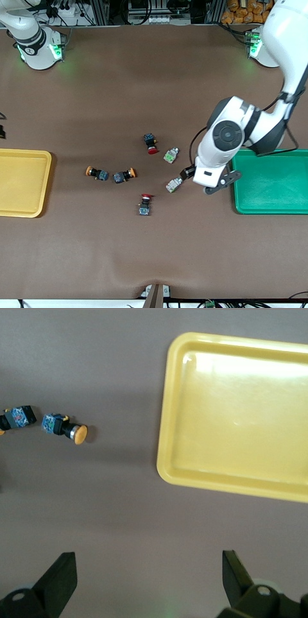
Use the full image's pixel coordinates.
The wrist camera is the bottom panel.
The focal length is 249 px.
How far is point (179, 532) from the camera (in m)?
0.54
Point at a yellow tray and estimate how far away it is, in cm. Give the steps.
Position in the image: (261, 415)
Endpoints: (255, 495), (272, 341)
Size in pixels = √((272 − 255)² + (495 − 341)²) = 155 px
True size ≈ 26.4 cm
Distance from the camera = focal length × true size / size in pixels = 249 × 26.4 / 155 = 42.4 cm
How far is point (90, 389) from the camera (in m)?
0.46
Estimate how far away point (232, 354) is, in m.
0.41
